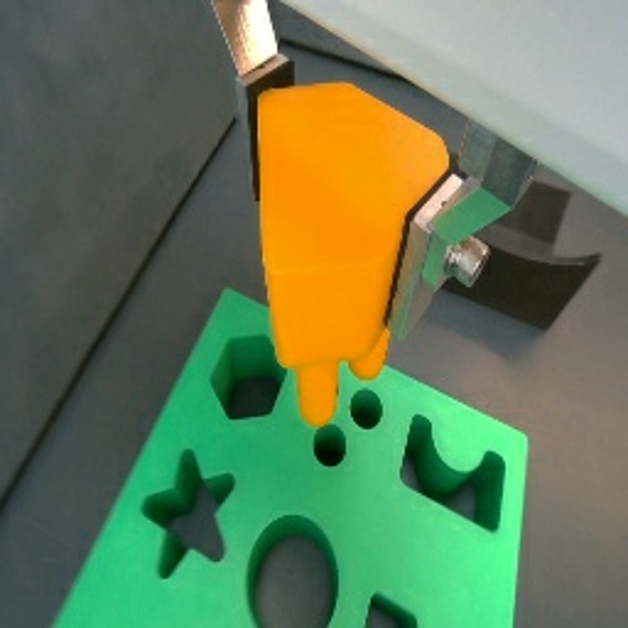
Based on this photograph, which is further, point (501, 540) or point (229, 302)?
point (229, 302)

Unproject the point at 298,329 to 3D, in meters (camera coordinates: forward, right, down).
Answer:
(0.115, -0.003, 0.003)

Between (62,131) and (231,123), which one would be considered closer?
(62,131)

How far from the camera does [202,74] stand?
429 millimetres

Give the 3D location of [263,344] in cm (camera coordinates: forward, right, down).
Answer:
(29.3, -3.3, 1.6)

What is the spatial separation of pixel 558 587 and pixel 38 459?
1.268ft

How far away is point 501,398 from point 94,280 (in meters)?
0.357

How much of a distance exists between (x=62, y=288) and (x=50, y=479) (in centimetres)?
11.2

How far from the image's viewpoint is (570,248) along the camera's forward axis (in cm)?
38.5

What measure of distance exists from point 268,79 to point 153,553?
0.666ft

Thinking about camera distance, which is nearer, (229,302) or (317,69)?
(229,302)

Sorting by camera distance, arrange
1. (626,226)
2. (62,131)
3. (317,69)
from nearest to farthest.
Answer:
(62,131)
(626,226)
(317,69)

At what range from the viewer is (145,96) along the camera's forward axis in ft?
1.230

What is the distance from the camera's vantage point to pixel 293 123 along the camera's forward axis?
0.128 metres

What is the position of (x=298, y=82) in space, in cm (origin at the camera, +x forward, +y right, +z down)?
(50.5, -1.1, -23.2)

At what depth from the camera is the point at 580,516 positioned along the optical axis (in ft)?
0.917

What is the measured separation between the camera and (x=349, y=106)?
0.445ft

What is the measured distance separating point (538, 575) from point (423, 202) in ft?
0.832

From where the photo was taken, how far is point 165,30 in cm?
38.6

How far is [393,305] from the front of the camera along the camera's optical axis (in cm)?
12.2

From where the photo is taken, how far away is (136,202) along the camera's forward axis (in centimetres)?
36.7

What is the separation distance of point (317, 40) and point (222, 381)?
0.404 m

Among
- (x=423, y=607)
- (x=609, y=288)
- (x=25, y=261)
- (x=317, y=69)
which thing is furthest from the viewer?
(x=317, y=69)
